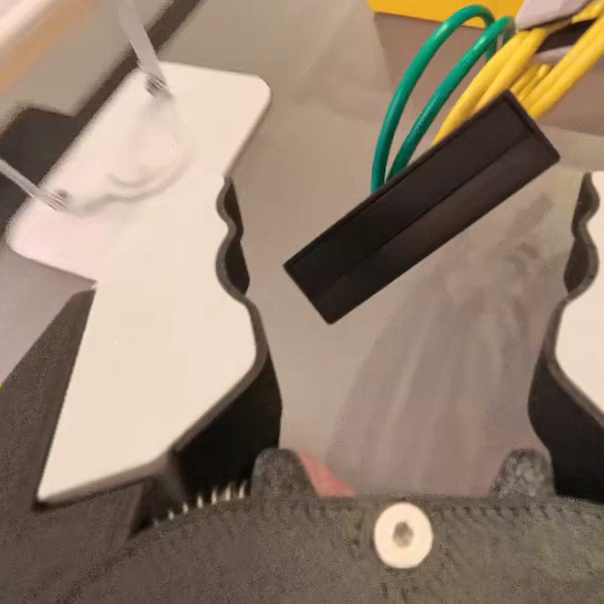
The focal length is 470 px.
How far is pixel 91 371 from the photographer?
3.24 inches

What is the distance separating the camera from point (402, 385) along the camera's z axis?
31.3cm

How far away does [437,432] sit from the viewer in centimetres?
29.7

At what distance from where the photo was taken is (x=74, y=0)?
30.0cm

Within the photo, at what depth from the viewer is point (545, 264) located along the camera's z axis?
0.981 ft

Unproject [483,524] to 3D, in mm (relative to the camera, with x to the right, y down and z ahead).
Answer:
(20, 23, 52)

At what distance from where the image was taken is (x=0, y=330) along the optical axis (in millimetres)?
443

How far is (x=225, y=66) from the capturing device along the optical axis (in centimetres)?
47.6

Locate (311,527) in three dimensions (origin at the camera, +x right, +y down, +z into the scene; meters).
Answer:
(0.002, 0.023, 0.056)

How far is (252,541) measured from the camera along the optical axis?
0.186 ft

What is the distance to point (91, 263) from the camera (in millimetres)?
433

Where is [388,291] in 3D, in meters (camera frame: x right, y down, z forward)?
(0.065, -0.010, 0.336)
